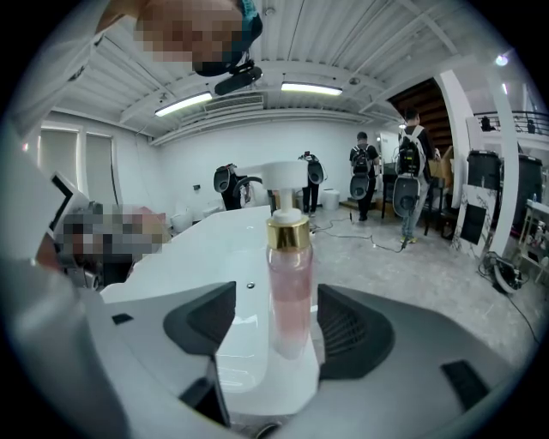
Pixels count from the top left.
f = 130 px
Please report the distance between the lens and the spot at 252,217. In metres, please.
1.30 m.
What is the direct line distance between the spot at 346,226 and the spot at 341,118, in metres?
3.32 m.
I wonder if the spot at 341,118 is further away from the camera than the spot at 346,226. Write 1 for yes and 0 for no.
1
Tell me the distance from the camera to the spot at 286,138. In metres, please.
3.19 m.
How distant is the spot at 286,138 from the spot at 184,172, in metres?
3.04 m.
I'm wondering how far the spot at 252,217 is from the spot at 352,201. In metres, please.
3.43 m.
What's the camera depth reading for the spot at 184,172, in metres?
3.10 m.
